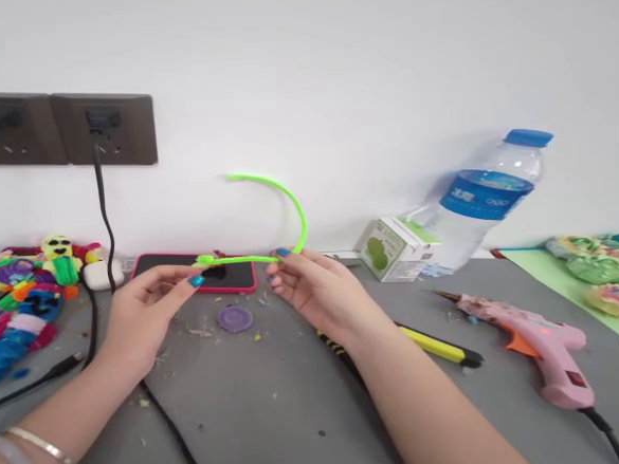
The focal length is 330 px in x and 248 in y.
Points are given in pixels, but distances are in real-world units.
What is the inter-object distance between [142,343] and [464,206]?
1.191 ft

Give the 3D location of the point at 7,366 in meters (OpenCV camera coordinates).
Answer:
(-0.258, 0.160, 0.231)

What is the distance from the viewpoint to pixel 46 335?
0.271 m

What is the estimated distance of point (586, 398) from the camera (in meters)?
0.350

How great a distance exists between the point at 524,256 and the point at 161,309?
509 mm

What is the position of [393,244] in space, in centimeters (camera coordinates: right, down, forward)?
(8.6, 1.7, 42.3)

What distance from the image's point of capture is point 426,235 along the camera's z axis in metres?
0.423

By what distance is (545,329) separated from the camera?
408 millimetres

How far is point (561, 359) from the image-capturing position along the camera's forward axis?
0.380 m

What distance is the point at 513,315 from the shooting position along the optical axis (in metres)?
0.414

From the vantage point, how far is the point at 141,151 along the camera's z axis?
0.907ft

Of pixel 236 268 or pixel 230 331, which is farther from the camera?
pixel 236 268

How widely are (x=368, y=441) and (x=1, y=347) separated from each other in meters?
0.318

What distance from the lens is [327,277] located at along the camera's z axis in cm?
30.7

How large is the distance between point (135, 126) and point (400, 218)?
331 millimetres

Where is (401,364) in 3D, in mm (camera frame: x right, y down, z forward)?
(61, 128, 282)

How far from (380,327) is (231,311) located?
0.140 metres

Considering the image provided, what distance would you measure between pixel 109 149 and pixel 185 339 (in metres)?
0.257

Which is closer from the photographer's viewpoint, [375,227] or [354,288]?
[354,288]

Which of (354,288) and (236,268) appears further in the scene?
(236,268)

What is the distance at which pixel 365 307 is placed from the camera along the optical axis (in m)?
0.301
